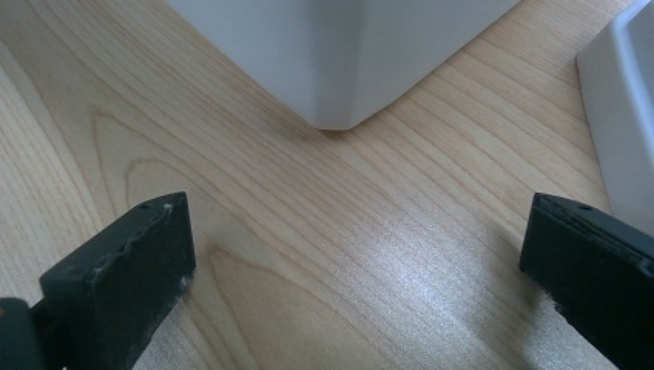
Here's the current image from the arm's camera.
Camera-to-spot at pixel [576, 137] range? Answer: Approx. 11.6 centimetres.
Who's farther from the camera here, the spot at pixel [79, 107] or the spot at pixel [633, 213]? Answer: The spot at pixel [79, 107].
How far away from the viewer does the spot at pixel [577, 215] sit? Answer: Approx. 7.0 centimetres.
Give me the range from the camera to the spot at pixel [434, 51]. Answer: Approx. 10.2 centimetres.
Estimate the camera's range to the spot at pixel [22, 124]. Answer: Approx. 12.1 centimetres.
